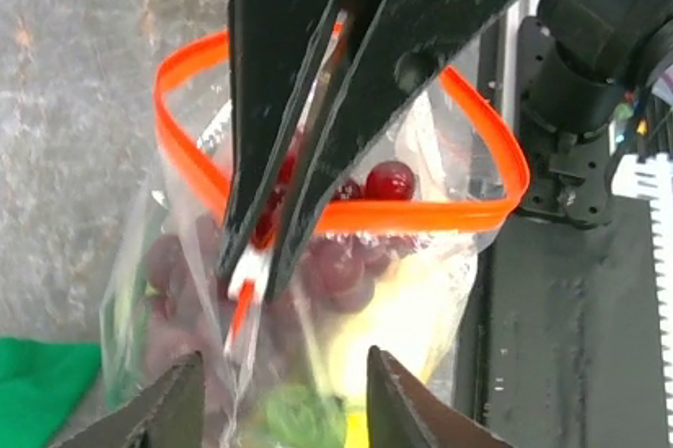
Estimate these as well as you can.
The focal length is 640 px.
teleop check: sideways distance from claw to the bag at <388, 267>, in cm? Right 3.5cm
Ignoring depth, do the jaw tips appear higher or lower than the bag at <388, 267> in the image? Lower
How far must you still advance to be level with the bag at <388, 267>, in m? Approximately 0.065m
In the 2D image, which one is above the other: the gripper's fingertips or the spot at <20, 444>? The gripper's fingertips
